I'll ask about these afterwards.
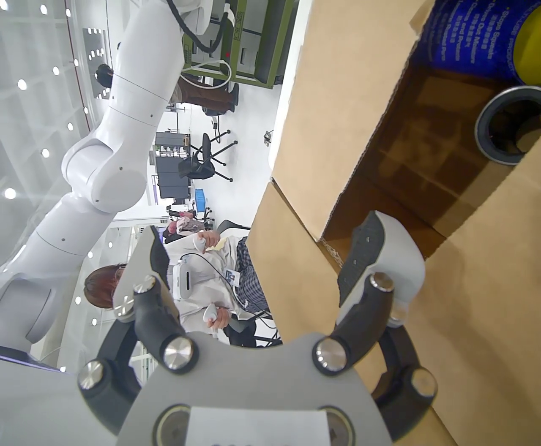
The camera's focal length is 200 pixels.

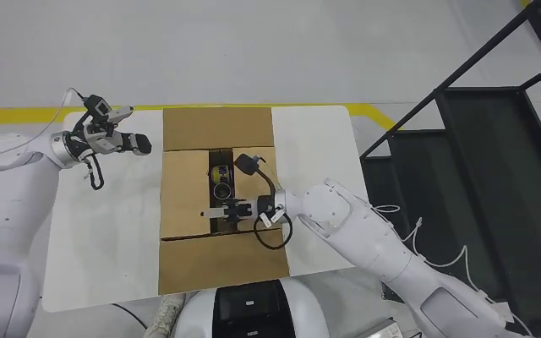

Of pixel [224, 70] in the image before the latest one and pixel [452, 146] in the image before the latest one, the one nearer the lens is pixel [452, 146] in the image before the latest one.
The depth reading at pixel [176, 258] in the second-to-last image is 38.4 inches.
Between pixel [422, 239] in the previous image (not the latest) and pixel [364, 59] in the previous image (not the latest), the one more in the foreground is pixel [364, 59] in the previous image (not the latest).
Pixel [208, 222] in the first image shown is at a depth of 163.6 inches.
